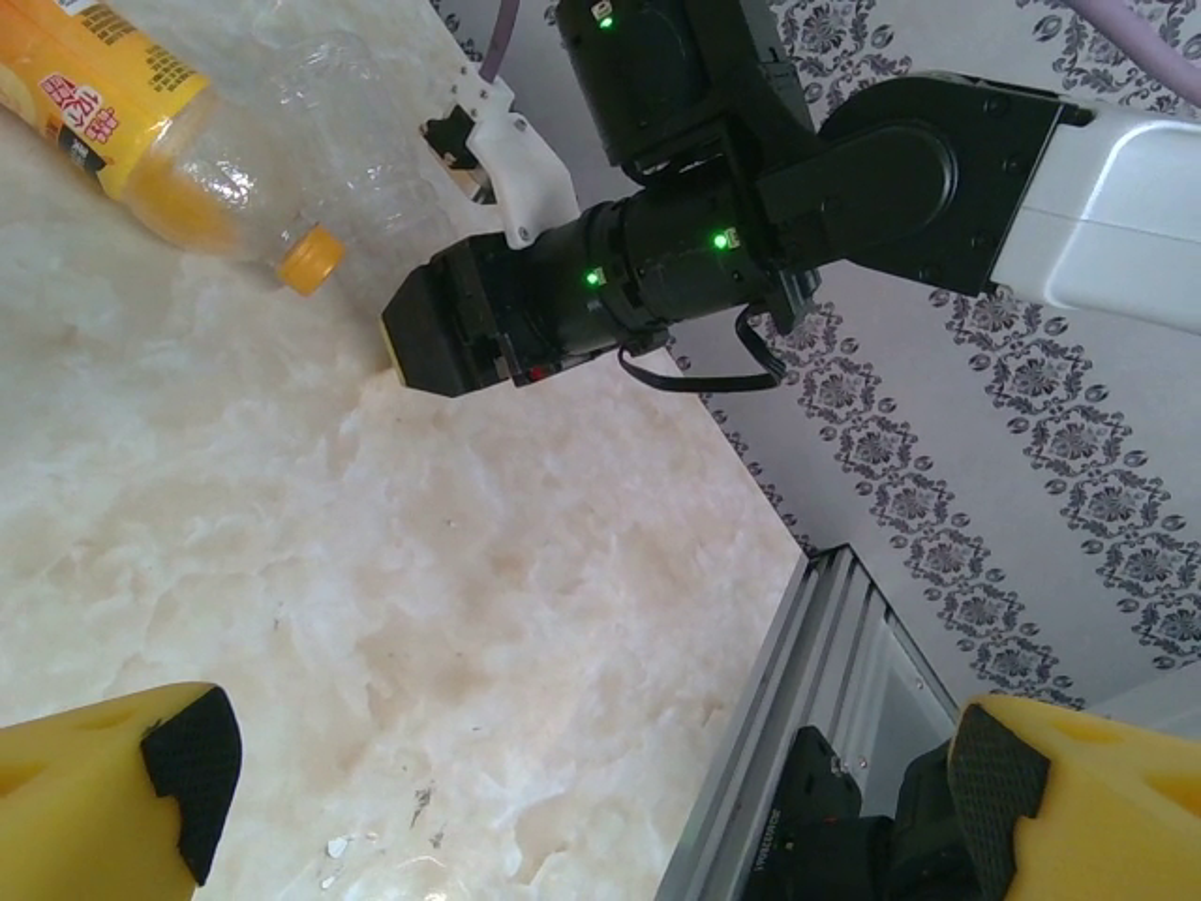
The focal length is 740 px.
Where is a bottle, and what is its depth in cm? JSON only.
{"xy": [194, 164], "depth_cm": 28.9}
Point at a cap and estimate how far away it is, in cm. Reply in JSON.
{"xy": [319, 252], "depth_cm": 32.6}
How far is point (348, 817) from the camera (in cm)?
27.9
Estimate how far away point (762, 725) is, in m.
0.485
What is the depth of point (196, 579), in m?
0.276
